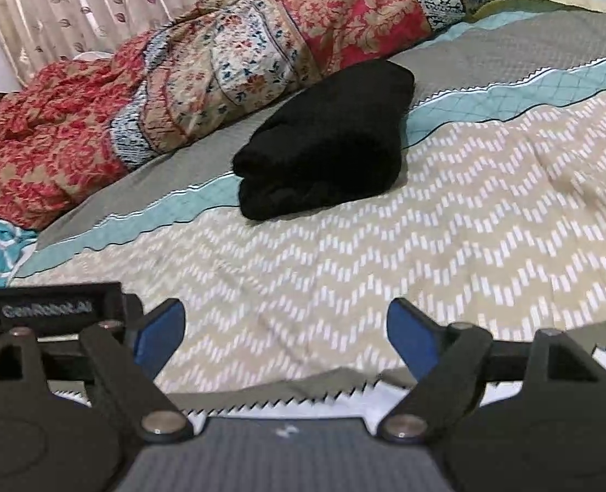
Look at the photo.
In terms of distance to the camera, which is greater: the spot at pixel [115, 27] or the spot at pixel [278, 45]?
The spot at pixel [115, 27]

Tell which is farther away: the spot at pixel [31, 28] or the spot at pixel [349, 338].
The spot at pixel [31, 28]

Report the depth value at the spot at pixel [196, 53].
837 mm

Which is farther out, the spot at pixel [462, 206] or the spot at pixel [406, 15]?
The spot at pixel [406, 15]

